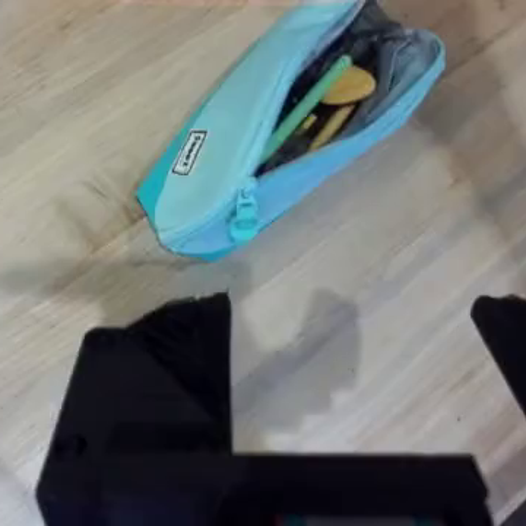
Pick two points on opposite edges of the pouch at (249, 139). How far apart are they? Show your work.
Real span ~ 22.8 cm
Endpoints: (148, 216), (402, 26)
Span in pixels = sqrt((402 - 148)**2 + (216 - 26)**2) = 317 px
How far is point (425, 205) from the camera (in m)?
0.431
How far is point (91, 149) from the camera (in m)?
0.383
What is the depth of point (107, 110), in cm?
38.7
